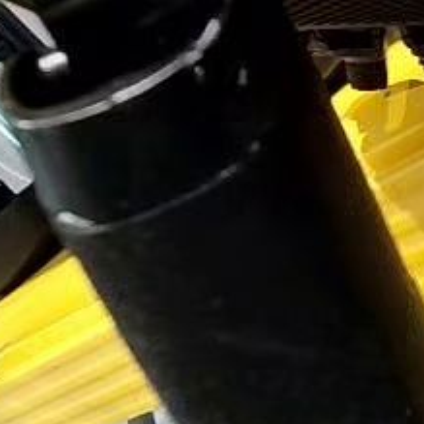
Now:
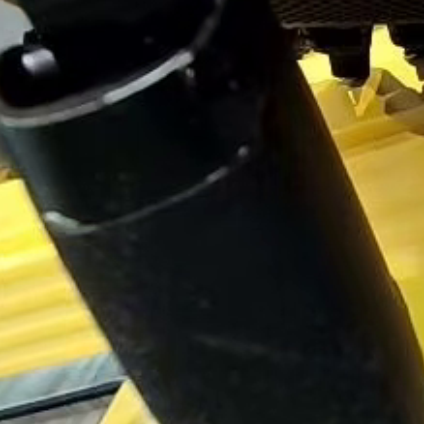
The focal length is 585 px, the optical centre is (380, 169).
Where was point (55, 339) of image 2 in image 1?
hidden
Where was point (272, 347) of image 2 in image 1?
on the gripper
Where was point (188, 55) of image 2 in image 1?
on the gripper
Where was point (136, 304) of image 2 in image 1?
on the gripper
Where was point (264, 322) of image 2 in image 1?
on the gripper
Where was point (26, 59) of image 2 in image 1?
on the gripper
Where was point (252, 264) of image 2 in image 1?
on the gripper
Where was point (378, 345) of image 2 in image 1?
on the gripper
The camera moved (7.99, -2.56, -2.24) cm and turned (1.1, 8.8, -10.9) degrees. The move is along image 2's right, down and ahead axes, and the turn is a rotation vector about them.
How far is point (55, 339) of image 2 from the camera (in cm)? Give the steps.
In image 1: hidden, so can't triangulate
Depth ≈ 21.4 cm
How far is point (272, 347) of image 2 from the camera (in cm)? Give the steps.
In image 1: it moves with the camera, so can't triangulate
Depth ≈ 6.1 cm
